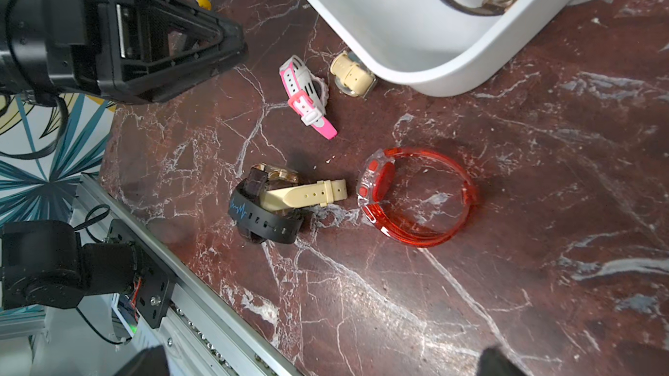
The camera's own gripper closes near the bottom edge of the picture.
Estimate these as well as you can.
In the gripper frame, how far must I translate up or down so I'm aligned with the pink watch at pixel (306,102)? (in cm)

Up: 1.7cm.

What is the current distance between the fingertips and the red watch at pixel (377,175)? (in cm)

About 14.8cm.

How far across, left or right, is the pink watch at pixel (306,102) from the jaws? (in cm)

Left: 1.0cm.

Would the pink watch at pixel (306,102) remain out ahead of the end effector after it moves 30cm forward? True or false?

False.

